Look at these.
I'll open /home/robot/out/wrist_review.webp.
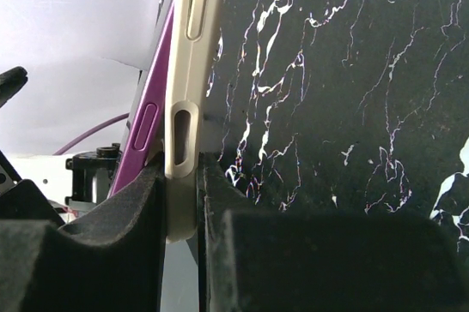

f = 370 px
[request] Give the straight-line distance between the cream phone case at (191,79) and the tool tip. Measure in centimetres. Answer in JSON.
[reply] {"result_cm": 5.1}
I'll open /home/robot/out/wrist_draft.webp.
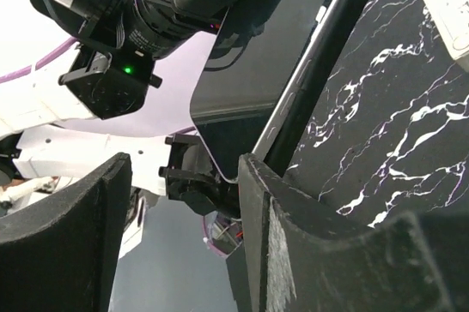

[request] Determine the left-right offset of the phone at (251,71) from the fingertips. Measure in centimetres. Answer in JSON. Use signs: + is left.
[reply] {"left_cm": -3.0}
